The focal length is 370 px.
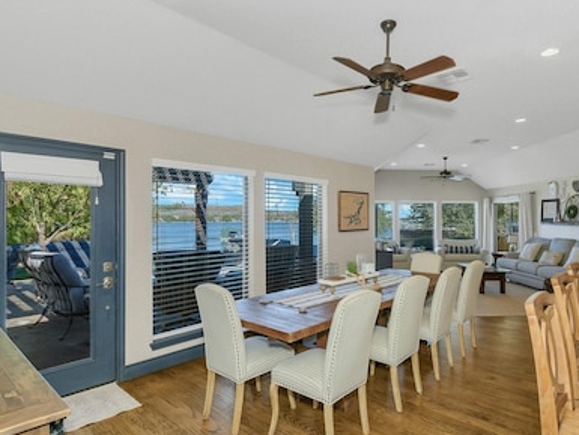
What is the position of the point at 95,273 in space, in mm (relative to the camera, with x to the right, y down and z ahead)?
(-1579, 487, 3369)

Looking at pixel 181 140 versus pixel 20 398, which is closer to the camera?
pixel 20 398

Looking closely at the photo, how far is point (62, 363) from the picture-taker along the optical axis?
3.18m

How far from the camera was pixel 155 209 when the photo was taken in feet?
12.3

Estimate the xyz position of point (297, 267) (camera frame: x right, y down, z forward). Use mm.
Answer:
(150, 706, 5111)

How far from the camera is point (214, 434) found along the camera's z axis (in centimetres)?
244

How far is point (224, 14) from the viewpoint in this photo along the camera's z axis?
2.69 meters

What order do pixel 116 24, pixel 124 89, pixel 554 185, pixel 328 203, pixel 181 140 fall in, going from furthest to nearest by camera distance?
pixel 554 185
pixel 328 203
pixel 181 140
pixel 124 89
pixel 116 24

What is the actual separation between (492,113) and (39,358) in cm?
557

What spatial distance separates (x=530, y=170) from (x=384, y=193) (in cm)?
359

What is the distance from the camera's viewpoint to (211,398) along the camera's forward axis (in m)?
2.65

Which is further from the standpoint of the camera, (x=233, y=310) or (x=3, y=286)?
(x=3, y=286)

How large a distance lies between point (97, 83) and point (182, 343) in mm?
2424

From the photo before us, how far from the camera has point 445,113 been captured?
4799 mm

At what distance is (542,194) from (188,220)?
7760mm

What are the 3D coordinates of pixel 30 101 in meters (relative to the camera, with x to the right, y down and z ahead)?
(-1.86, -0.83, 3.13)

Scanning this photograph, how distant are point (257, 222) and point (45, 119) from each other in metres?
2.15

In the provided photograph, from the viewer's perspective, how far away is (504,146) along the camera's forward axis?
22.2 feet

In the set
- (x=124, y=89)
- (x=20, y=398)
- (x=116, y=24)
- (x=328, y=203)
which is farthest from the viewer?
(x=328, y=203)

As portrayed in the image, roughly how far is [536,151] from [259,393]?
694cm

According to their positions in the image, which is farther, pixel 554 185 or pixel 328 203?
pixel 554 185

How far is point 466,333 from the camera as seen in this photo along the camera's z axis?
4.15 metres

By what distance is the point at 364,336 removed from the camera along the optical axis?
7.14ft
